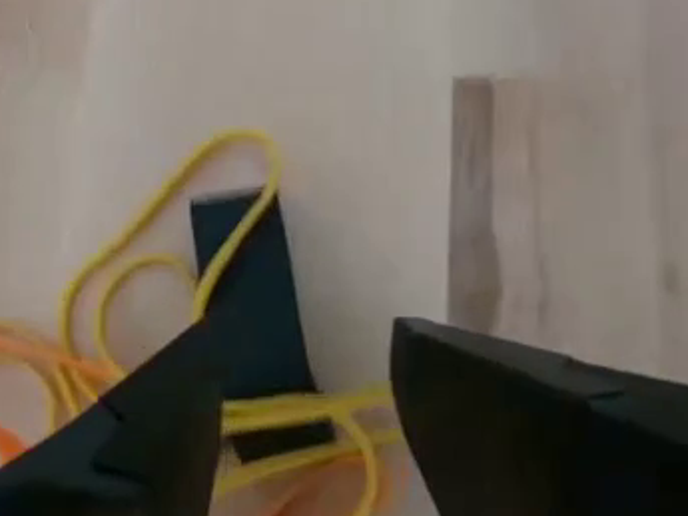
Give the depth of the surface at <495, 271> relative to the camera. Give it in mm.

It's roughly 147mm from the lens.

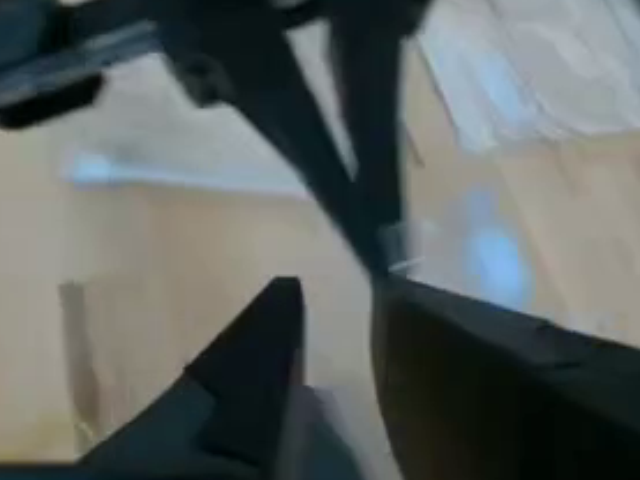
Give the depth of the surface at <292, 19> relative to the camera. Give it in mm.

It's roughly 193mm from the lens.

